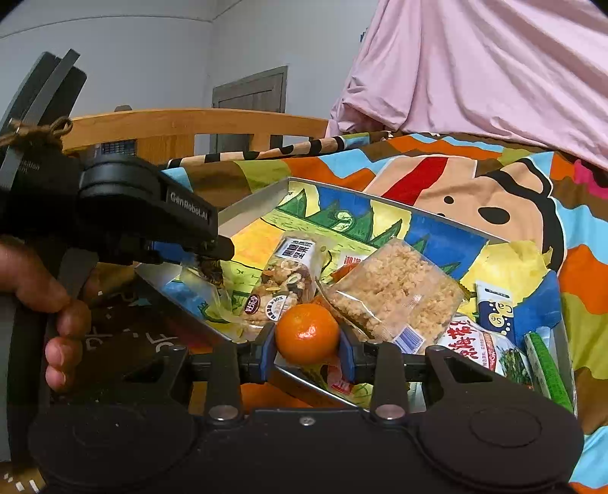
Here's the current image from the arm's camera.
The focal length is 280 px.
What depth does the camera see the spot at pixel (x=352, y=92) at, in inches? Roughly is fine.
26 inches

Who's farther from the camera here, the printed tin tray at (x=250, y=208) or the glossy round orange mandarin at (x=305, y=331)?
The printed tin tray

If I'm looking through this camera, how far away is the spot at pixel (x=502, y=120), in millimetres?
416 millimetres

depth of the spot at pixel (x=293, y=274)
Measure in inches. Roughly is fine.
8 inches

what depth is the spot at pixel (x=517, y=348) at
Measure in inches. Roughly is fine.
7 inches

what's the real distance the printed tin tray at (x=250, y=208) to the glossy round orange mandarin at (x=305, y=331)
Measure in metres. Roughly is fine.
0.24 metres

